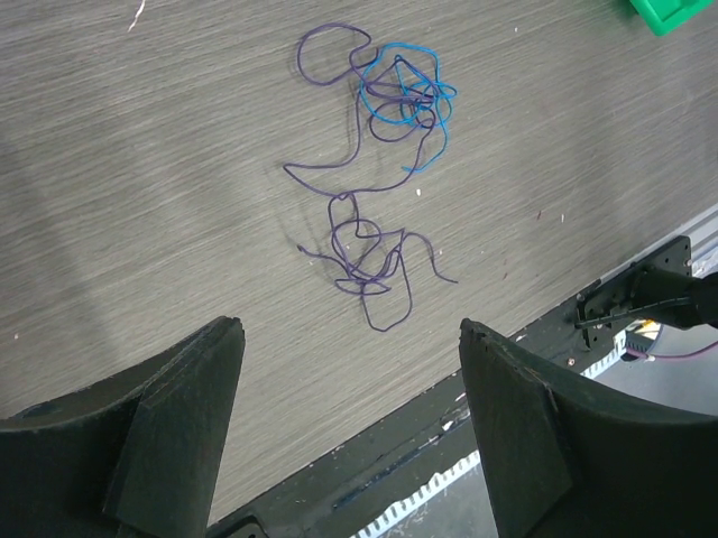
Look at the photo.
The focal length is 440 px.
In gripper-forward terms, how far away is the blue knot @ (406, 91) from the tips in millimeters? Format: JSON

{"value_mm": 261}

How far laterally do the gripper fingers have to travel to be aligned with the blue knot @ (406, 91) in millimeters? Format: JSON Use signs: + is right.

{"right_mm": 44}

